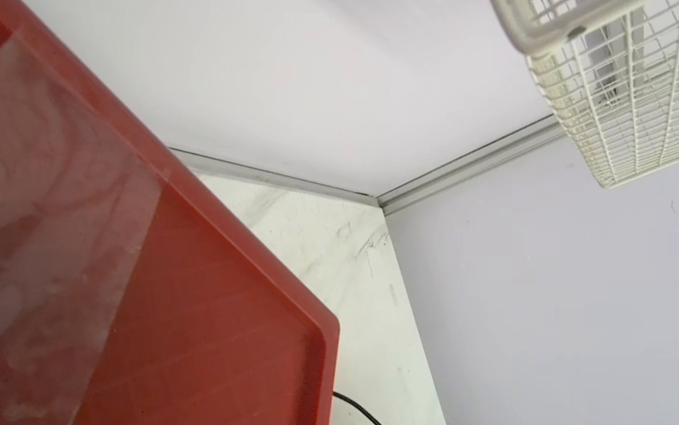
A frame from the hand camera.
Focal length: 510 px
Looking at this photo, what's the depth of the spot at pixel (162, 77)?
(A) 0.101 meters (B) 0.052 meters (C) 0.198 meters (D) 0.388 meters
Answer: D
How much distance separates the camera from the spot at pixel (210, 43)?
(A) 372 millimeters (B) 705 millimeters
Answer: A
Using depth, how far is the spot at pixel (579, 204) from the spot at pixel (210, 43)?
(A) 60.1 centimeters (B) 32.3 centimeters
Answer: A
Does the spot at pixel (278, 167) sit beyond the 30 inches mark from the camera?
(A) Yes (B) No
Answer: B
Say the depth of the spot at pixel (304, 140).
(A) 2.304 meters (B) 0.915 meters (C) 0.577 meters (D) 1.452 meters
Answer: C
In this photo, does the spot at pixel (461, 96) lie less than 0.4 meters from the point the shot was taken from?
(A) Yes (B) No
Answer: B
